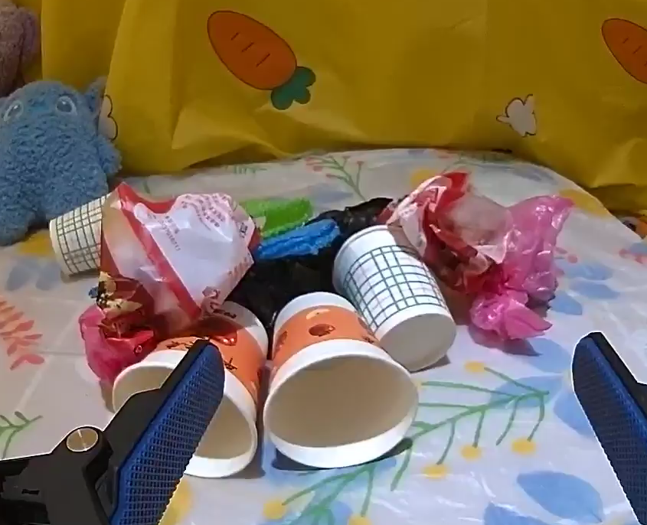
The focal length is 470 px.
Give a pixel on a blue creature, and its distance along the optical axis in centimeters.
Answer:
(37, 161), 42.1 centimeters

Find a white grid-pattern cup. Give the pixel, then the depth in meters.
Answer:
(397, 295), 0.263 meters

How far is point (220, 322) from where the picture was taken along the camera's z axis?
237 mm

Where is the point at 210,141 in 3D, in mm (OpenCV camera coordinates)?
(-139, -142, 537)

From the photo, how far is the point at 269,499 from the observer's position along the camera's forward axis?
0.201 meters

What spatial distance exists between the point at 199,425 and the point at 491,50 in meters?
0.504

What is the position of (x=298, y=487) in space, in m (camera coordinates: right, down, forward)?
(-0.015, 0.109, 0.208)

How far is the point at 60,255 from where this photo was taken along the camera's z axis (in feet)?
1.151

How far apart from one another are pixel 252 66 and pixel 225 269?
42.8 centimetres

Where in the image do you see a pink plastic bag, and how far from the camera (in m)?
(516,269), 0.299 m

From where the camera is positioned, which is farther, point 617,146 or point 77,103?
point 617,146

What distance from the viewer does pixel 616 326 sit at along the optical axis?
0.978ft

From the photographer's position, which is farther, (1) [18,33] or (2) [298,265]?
(1) [18,33]

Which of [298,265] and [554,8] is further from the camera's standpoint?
[554,8]

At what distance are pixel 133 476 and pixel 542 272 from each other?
29.6cm

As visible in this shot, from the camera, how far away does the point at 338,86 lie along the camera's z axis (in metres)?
0.566

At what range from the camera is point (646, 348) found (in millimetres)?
272

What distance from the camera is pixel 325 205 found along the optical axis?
49.5 centimetres

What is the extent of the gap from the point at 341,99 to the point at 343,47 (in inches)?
2.72

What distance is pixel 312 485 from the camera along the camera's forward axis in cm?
20.9
